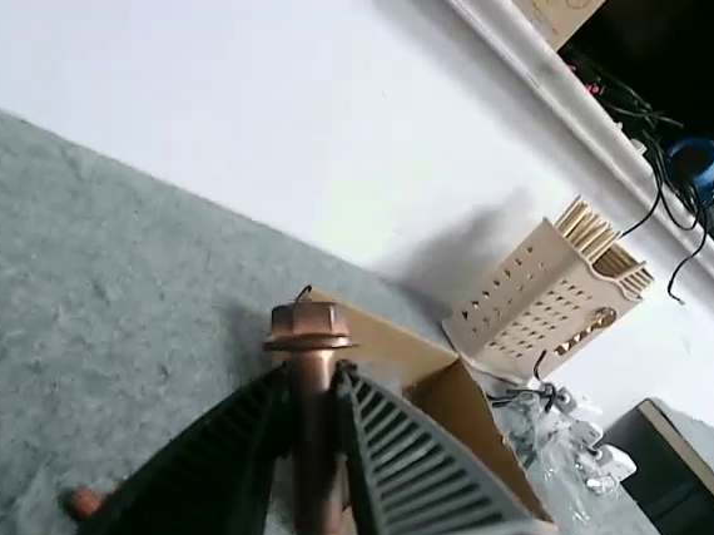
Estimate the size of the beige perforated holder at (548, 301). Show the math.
Actual size: about 19.8 cm
Opposite edges: (476, 367), (616, 238)
Size in the image = sqrt((616 - 476)^2 + (367 - 238)^2) = 190 px
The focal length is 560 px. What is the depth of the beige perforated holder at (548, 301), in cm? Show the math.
Distance = focal length * actual size / size in the image = 560 * 19.8 / 190 = 58.4 cm
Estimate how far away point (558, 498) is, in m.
0.481
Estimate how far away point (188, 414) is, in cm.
28.0
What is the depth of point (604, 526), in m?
0.507
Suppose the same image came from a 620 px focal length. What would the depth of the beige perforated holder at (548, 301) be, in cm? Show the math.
Distance = focal length * actual size / size in the image = 620 * 19.8 / 190 = 64.6 cm
